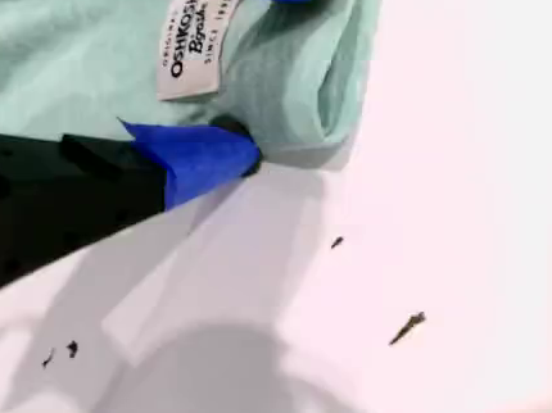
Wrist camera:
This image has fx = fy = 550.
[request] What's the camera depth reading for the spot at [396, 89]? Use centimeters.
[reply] I'd estimate 11.5 centimetres.
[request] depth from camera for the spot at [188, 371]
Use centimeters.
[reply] It's roughly 12.2 centimetres from the lens.
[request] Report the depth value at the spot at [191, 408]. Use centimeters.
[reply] I'd say 11.9 centimetres.
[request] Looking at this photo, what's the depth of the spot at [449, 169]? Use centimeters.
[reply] It's about 10.5 centimetres away.
